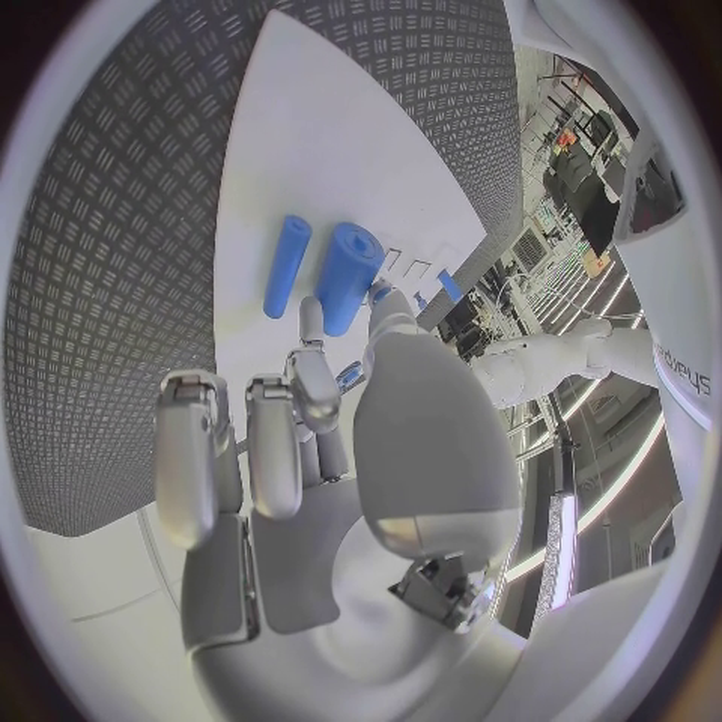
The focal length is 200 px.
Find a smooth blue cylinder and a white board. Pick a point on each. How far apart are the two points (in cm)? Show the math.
Smooth blue cylinder: at (294, 236), depth ≈ 9.1 cm
White board: at (315, 136), depth ≈ 6.9 cm
Difference in the image plane ≈ 3.4 cm
Depth difference = 9.1 − 6.9 = 2.2 cm
Total distance = √(difference in the image plane² + depth difference²) = √(3.4² + 2.2²) = 4.0 cm
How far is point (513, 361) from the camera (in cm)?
34.8
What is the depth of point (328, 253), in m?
0.113
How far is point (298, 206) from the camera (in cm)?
9.3
